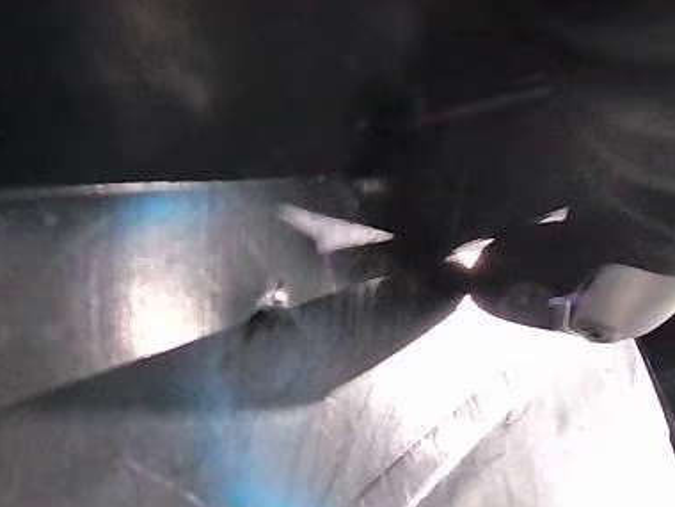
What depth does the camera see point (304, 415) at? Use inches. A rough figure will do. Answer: 3 inches
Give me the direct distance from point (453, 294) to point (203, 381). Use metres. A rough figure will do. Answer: 0.06 metres
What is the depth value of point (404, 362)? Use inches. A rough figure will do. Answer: 4 inches
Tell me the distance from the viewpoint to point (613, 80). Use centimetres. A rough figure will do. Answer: 6 centimetres
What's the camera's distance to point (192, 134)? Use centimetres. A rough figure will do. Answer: 7 centimetres
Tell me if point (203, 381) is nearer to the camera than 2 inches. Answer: No
